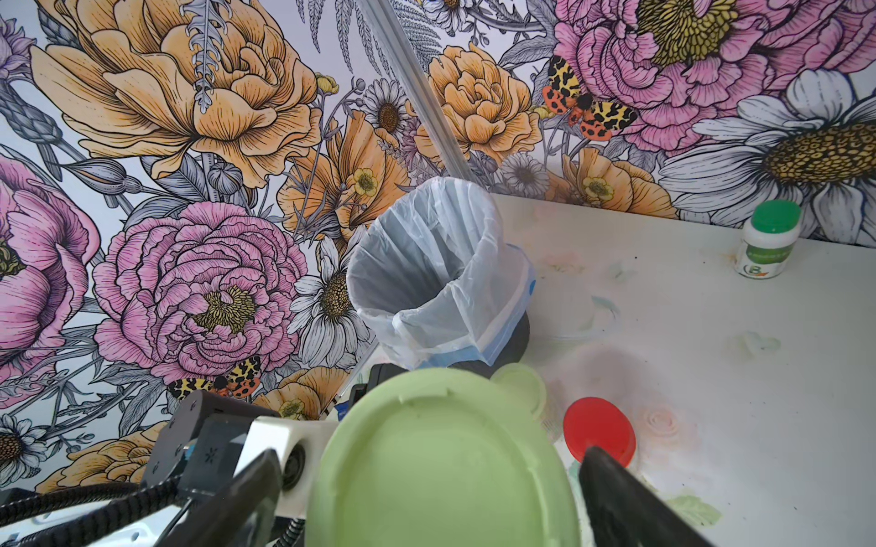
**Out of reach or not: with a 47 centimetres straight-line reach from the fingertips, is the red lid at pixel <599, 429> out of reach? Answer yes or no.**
No

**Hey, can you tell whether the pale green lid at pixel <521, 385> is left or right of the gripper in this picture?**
right

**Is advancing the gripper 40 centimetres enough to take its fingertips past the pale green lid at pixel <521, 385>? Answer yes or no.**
Yes

